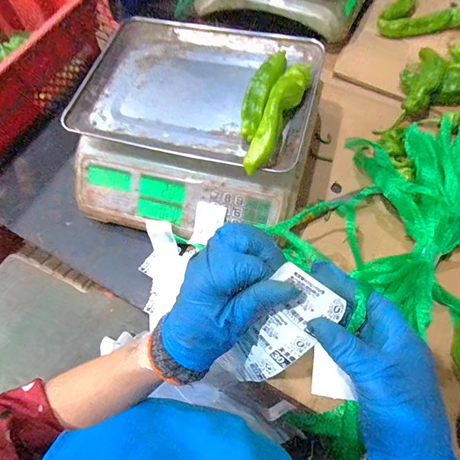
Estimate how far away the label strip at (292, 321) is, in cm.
26.3
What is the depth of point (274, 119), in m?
0.39
